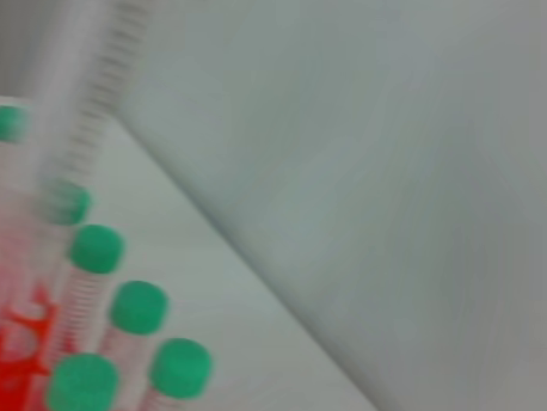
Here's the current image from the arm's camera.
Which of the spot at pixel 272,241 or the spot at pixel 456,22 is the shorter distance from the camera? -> The spot at pixel 456,22
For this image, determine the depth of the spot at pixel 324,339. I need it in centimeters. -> 54.8cm
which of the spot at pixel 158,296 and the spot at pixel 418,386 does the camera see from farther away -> The spot at pixel 418,386
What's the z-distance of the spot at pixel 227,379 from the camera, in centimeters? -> 47.0cm
